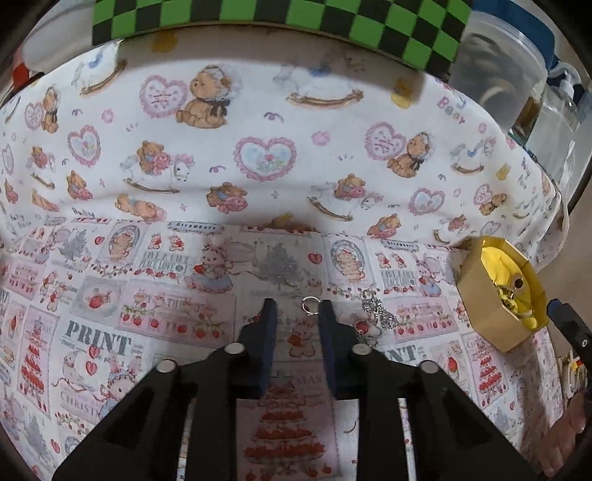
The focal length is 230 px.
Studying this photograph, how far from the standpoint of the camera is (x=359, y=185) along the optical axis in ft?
0.488

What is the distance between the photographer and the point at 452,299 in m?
0.167

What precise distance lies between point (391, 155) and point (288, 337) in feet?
0.426

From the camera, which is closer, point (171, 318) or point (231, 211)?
point (171, 318)

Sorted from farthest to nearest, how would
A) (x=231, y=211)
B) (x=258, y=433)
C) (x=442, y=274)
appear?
1. (x=442, y=274)
2. (x=231, y=211)
3. (x=258, y=433)

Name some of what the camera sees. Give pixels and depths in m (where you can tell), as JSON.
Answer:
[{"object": "bench", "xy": [147, 333], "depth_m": 0.101}, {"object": "small ring", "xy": [309, 306]}, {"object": "chain", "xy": [376, 315]}, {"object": "box", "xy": [496, 322]}]

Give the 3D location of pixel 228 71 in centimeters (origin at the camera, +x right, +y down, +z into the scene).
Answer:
(-3.3, -8.7, 8.4)

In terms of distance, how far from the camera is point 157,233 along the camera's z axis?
14.7cm

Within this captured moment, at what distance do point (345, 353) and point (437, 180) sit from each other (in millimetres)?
147

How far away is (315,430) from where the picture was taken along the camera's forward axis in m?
0.089

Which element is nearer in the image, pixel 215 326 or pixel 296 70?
pixel 296 70

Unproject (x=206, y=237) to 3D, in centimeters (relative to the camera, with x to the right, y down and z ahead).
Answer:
(-6.3, -0.7, 15.5)

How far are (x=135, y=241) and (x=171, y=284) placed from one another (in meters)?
0.052

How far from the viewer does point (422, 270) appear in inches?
7.09

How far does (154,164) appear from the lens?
118mm

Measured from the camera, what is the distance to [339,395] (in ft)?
0.211

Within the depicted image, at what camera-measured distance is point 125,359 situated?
0.086 metres

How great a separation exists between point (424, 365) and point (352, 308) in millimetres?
80
